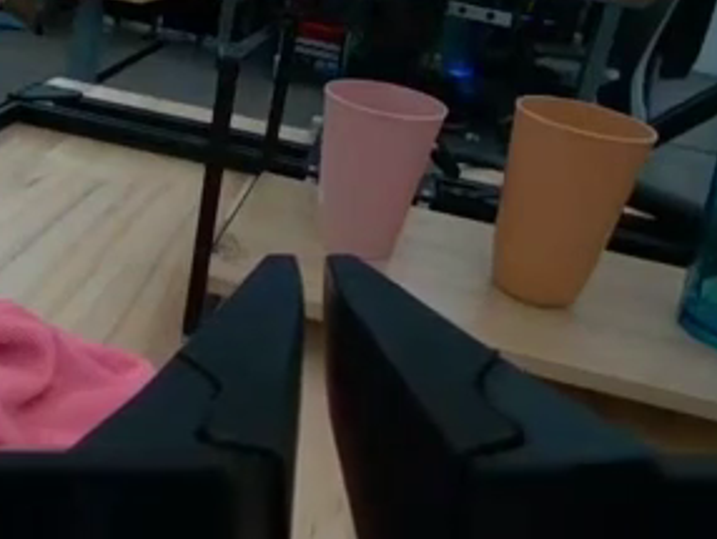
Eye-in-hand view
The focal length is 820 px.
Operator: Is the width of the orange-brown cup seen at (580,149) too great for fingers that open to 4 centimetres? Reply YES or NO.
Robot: YES
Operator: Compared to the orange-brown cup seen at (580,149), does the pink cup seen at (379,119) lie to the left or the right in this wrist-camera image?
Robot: left
